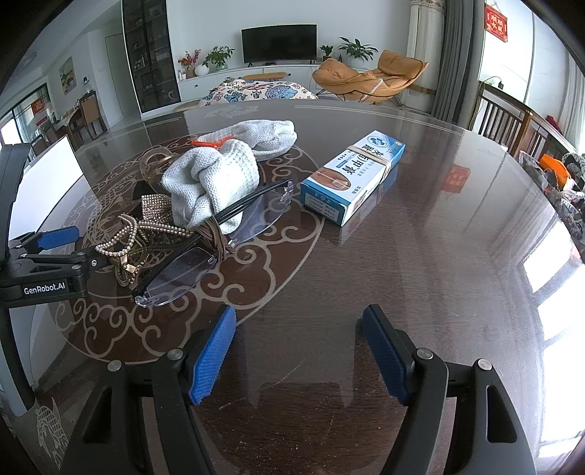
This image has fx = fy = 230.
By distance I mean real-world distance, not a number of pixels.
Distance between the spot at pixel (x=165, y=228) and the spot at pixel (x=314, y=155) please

About 0.172 m

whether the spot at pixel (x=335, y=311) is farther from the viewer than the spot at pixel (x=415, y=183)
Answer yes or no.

No

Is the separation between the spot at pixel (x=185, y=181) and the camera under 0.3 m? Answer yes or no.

Yes

